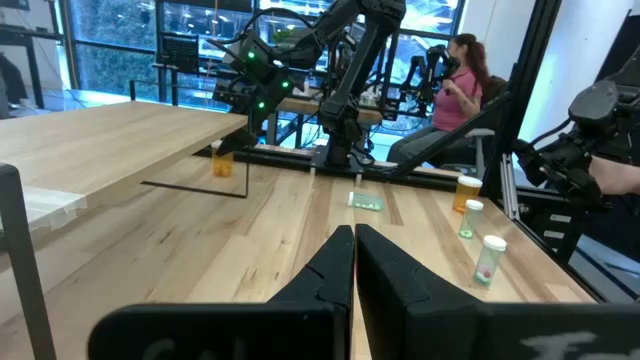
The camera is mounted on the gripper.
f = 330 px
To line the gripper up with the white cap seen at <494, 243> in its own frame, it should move 204mm right and 154mm down.
